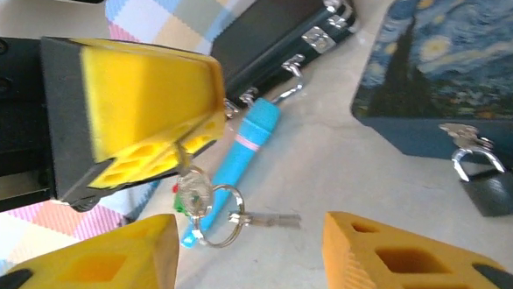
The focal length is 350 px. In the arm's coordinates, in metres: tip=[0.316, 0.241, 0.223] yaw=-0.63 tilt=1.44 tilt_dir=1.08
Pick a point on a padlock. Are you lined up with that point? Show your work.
Padlock: at (490, 186)
Going straight down, the gripper lands: below the picture
Offset right in the picture ≈ 0.041 m
Offset up in the picture ≈ 0.091 m
Picture right, in the arm's axes = (cos(yaw), sin(yaw)) = (cos(-0.63), sin(-0.63)) = (0.808, -0.589)
Picture up, in the arm's axes = (-sin(yaw), cos(yaw)) = (0.589, 0.808)
Move = offset right × picture right + offset up × picture up = 0.041 × (0.808, -0.589) + 0.091 × (0.589, 0.808) = (0.087, 0.049) m
New position = tip + move = (0.316, 0.241) + (0.087, 0.049) = (0.403, 0.290) m
Distance to move = √(0.087² + 0.049²) = 0.100 m
Lined up (within 0.02 m)? 0.100 ≥ 0.02, so no
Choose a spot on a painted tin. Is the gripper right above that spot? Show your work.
Painted tin: at (445, 79)
Going straight down, the gripper lands: below the picture
Offset right in the picture ≈ 0.061 m
Offset up in the picture ≈ 0.142 m
Picture right, in the arm's axes = (cos(yaw), sin(yaw)) = (cos(-0.63), sin(-0.63)) = (0.808, -0.589)
Picture up, in the arm's axes = (-sin(yaw), cos(yaw)) = (0.589, 0.808)
Move = offset right × picture right + offset up × picture up = 0.061 × (0.808, -0.589) + 0.142 × (0.589, 0.808) = (0.133, 0.079) m
New position = tip + move = (0.316, 0.241) + (0.133, 0.079) = (0.449, 0.320) m
Distance to move = √(0.133² + 0.079²) = 0.155 m
Lined up (within 0.02 m)? 0.155 ≥ 0.02, so no
